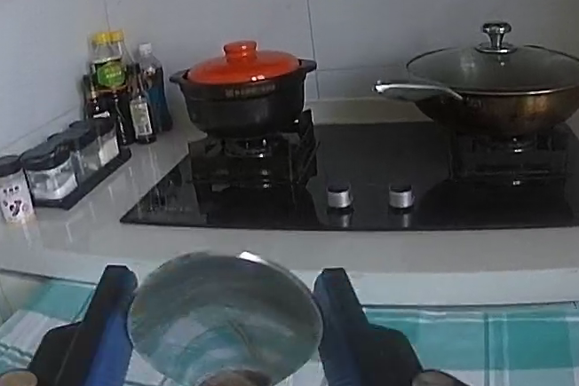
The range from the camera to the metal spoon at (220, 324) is 11.2 centimeters.
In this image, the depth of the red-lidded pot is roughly 85.2 centimeters.
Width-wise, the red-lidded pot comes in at 20.5 centimeters.
